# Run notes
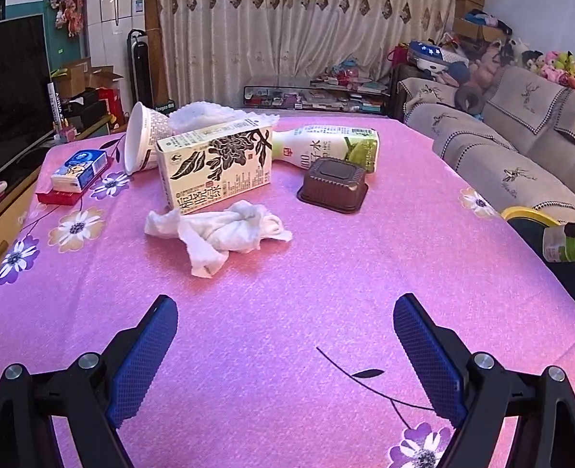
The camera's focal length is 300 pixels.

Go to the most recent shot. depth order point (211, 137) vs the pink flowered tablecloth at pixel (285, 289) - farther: point (211, 137)
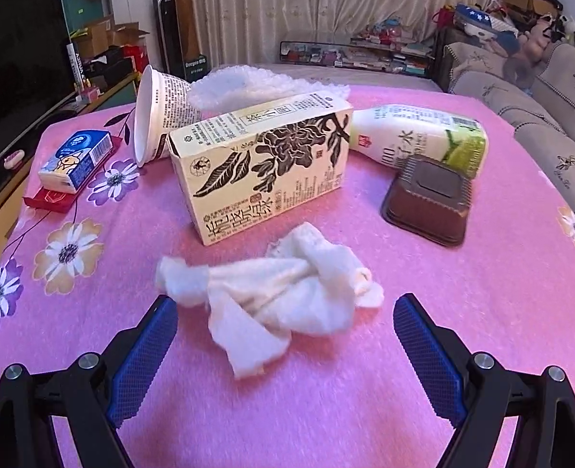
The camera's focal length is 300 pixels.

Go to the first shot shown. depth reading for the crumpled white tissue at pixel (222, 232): 22.8 centimeters
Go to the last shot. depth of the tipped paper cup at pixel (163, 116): 20.6 centimeters
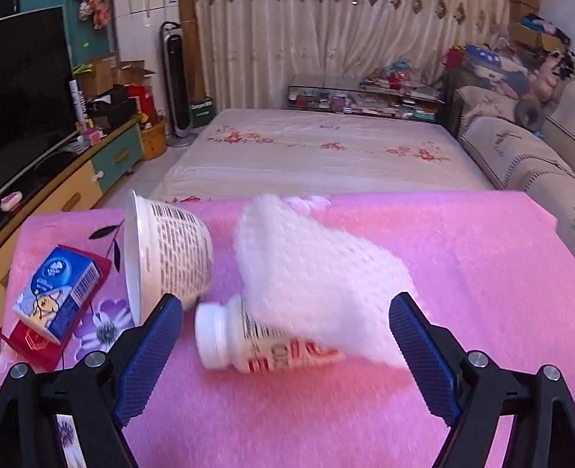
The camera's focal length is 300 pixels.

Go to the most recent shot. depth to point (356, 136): 176.5 centimeters
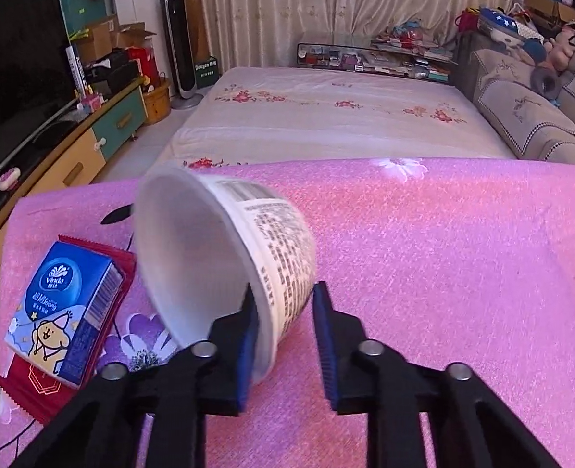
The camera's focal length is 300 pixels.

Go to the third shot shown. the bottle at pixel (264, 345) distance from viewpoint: 14.7 centimeters
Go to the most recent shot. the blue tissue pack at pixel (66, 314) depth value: 11.1 centimeters
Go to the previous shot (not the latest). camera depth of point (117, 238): 23.8 centimeters
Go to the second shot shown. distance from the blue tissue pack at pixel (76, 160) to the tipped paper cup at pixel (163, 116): 10.5 centimeters
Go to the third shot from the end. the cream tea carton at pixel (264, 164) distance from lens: 17.1 centimeters
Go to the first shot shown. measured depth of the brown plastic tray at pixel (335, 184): 29.0 centimeters
